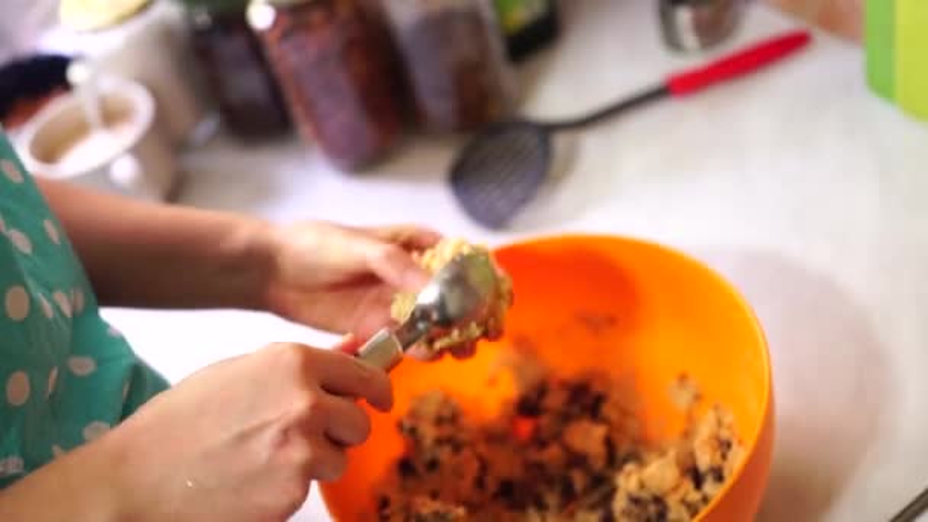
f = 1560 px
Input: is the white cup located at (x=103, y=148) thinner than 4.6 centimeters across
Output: No
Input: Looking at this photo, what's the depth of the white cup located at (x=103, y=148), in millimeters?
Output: About 1256 millimeters
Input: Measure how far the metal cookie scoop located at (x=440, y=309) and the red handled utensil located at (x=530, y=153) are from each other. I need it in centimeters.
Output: About 32.8 centimeters
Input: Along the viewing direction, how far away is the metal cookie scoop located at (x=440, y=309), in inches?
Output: About 35.7 inches
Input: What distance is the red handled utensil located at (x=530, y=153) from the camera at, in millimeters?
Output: About 1209 millimeters
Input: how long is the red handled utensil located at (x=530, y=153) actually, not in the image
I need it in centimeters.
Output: About 29.8 centimeters
